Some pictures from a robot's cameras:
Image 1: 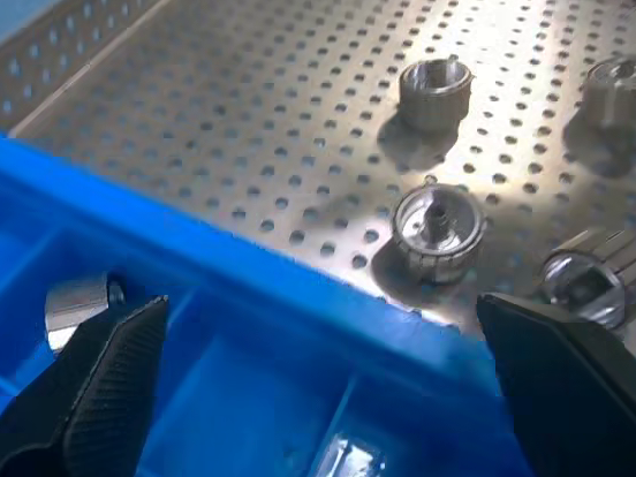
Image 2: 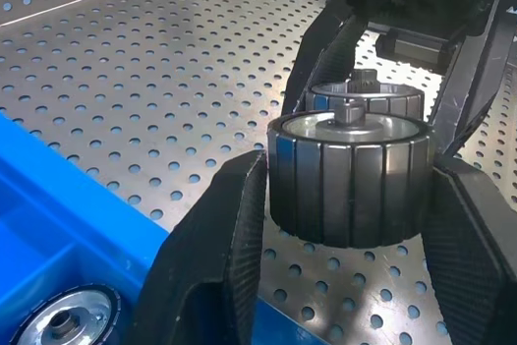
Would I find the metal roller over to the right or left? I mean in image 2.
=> right
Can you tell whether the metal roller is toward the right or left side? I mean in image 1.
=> right
